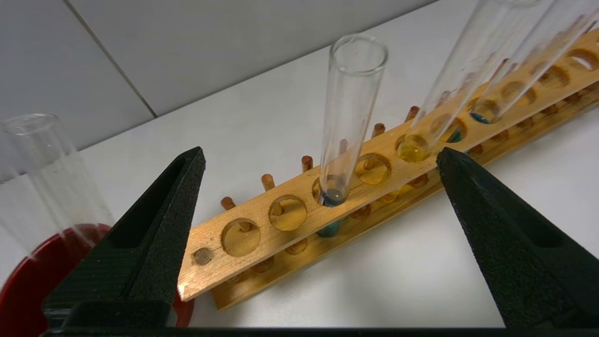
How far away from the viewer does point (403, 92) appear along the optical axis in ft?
1.067

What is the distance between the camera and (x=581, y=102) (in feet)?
0.947

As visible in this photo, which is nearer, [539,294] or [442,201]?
[539,294]

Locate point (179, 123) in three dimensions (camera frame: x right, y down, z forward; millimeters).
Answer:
(-127, -46, 329)

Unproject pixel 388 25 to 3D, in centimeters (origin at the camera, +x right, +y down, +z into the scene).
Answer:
(11.6, -17.9, 38.0)

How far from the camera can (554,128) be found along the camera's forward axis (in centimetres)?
29.2

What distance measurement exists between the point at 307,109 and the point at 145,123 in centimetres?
18.0

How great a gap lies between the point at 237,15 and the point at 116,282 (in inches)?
11.06

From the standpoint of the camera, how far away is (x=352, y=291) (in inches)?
9.23

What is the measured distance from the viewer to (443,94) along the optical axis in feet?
0.492

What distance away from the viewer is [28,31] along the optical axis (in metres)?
0.226

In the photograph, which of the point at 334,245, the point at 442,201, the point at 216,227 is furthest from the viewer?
the point at 442,201

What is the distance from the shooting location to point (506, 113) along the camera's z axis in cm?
20.6

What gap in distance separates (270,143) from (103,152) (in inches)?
7.07

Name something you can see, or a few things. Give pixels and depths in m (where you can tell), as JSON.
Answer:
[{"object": "empty-looking clear tube", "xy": [51, 172]}, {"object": "opaque dark red cup", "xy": [28, 281], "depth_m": 0.173}]

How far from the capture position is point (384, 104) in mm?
319

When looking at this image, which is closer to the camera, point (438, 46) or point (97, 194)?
point (97, 194)

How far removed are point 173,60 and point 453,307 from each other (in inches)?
12.77
